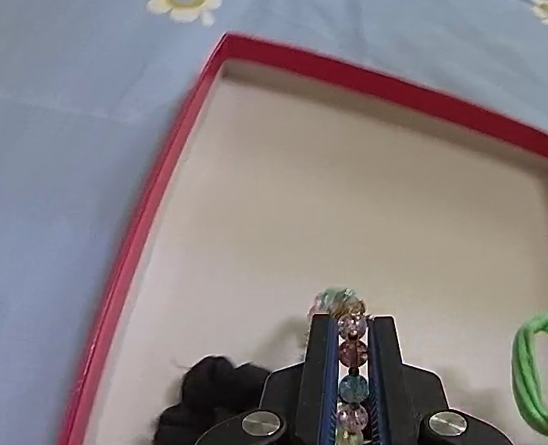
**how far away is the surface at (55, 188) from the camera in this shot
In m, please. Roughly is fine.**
I'd say 0.20 m.

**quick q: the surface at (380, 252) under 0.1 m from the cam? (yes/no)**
no

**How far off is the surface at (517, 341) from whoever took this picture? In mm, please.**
154 mm.

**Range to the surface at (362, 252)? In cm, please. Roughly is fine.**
Looks like 21 cm.

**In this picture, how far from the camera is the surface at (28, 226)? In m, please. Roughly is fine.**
It's roughly 0.19 m from the lens.

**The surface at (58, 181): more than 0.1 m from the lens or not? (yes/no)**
yes

